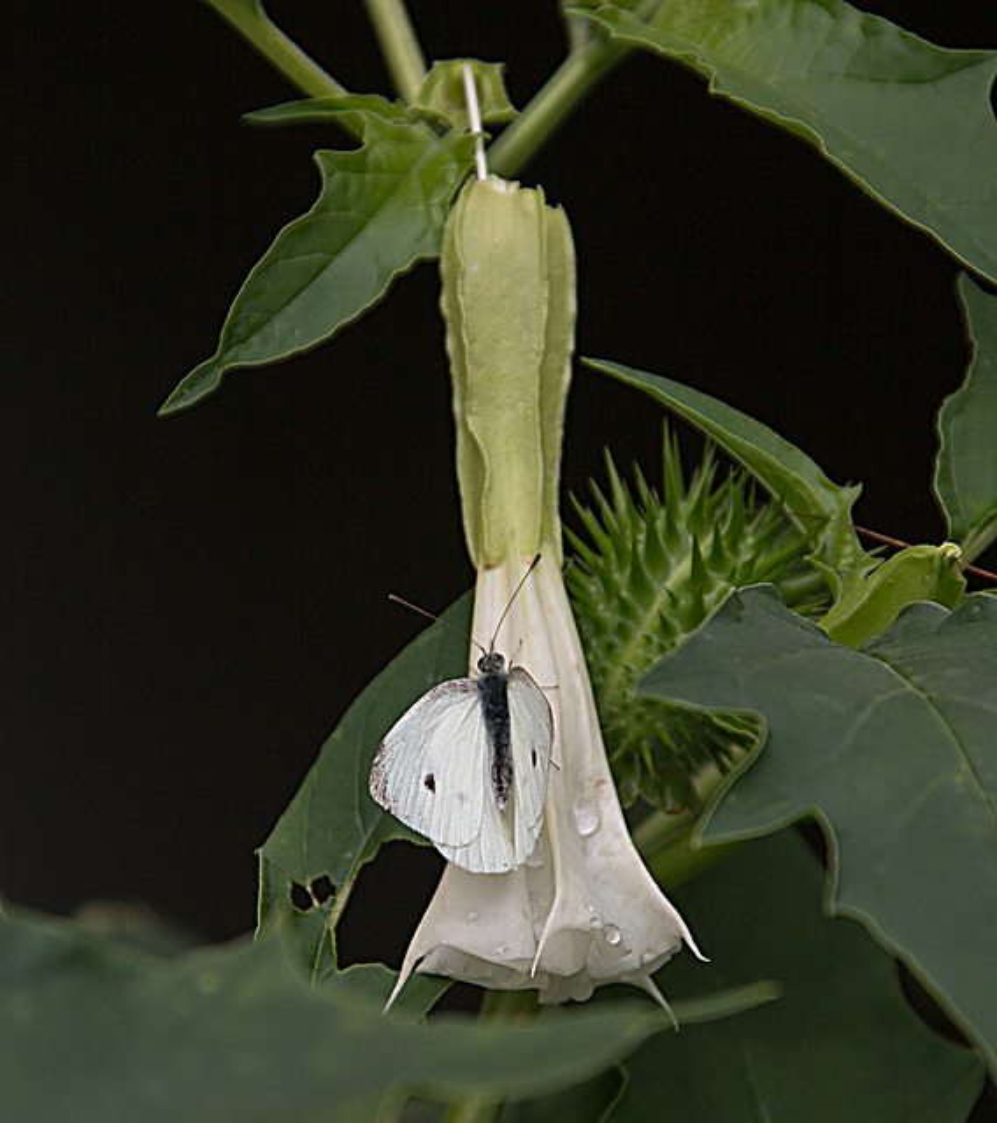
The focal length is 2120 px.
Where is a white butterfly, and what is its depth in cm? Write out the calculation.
Pixel: (473, 765)
Edge pixels: (451, 860), (529, 572)
Size in the image = √((529 − 451)² + (860 − 572)²) = 298 px
Real size ≈ 3.2 cm
Distance from the camera = focal length × real size / size in the image = 2120 × 3.2 / 298 = 22.8 cm
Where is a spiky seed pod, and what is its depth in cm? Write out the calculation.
Pixel: (666, 604)
Edge pixels: (641, 793), (708, 450)
Size in the image = √((708 − 641)² + (793 − 450)²) = 349 px
Real size ≈ 4.4 cm
Distance from the camera = focal length × real size / size in the image = 2120 × 4.4 / 349 = 26.7 cm
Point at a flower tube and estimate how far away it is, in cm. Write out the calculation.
Pixel: (504, 529)
Edge pixels: (490, 178), (560, 999)
Size in the image = √((560 − 490)² + (999 − 178)²) = 824 px
Real size ≈ 9.3 cm
Distance from the camera = focal length × real size / size in the image = 2120 × 9.3 / 824 = 23.9 cm
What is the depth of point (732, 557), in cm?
26.7
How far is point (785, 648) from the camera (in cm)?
21.9
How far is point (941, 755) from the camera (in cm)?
20.6
